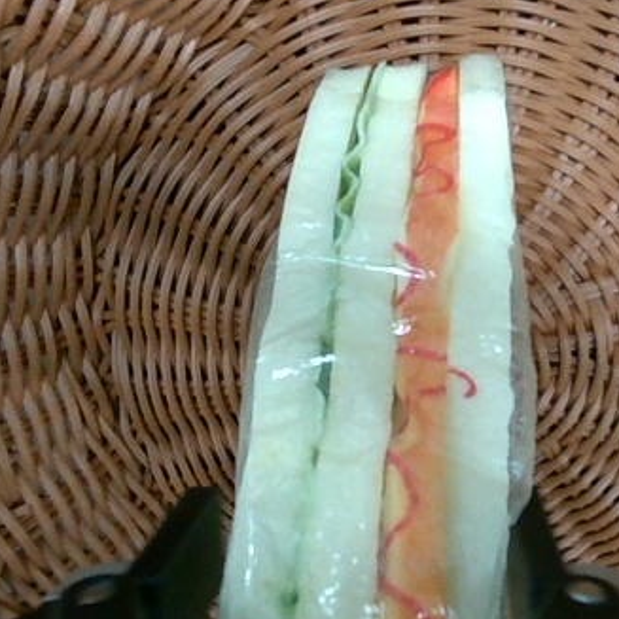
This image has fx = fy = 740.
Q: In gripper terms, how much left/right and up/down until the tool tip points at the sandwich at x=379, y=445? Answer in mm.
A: 4 to the right, then 29 up
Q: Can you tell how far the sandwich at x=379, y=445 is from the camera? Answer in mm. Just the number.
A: 131
